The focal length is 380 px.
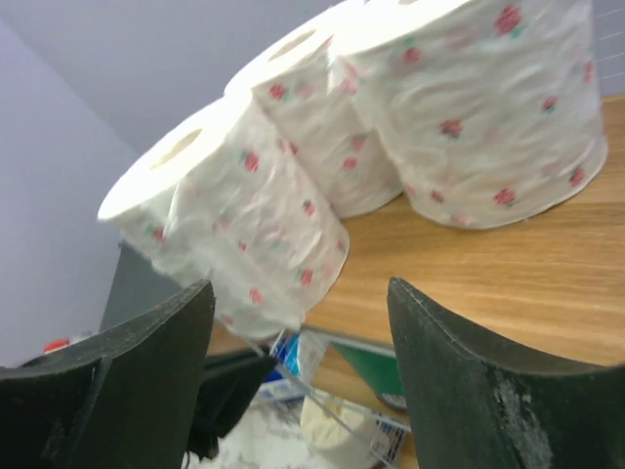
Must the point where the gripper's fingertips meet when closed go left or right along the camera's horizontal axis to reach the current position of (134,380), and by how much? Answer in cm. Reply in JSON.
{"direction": "left", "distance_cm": 3.3}

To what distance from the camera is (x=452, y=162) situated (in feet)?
0.643

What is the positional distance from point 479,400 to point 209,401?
1.076 feet

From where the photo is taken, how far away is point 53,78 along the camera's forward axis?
2.676ft

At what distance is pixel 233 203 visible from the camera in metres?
0.189

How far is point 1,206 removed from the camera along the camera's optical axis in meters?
0.710

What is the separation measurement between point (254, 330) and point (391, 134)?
13.8cm

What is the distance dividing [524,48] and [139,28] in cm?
74.5

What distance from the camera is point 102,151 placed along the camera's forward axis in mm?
880

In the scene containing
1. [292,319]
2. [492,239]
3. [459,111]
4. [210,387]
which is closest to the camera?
[459,111]

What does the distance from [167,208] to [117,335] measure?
0.310 feet

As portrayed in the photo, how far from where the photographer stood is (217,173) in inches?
7.10

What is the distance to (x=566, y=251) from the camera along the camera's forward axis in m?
0.176

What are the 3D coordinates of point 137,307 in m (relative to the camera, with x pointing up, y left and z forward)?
(-0.116, 0.293, 0.627)

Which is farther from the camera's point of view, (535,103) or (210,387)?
(210,387)

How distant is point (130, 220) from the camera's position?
185mm

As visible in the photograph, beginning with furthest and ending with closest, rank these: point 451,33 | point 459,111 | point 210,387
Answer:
point 210,387, point 459,111, point 451,33

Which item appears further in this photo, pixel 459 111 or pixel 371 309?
pixel 371 309

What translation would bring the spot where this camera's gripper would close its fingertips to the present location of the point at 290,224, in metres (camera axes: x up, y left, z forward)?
(0.026, 0.008, 0.064)

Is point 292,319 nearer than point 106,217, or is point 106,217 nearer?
point 106,217

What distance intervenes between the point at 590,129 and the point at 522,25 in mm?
72

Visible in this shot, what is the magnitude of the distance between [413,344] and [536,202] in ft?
0.445

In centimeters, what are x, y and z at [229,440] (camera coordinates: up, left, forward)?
(-39.2, 16.6, 73.3)

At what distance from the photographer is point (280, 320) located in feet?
0.719

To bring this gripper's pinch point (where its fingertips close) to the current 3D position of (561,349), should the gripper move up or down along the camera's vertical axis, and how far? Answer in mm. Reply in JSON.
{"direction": "down", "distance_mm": 24}

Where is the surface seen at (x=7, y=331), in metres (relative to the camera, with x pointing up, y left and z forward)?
(-0.174, 0.563, 0.693)

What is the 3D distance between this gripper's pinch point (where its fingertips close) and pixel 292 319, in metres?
0.081
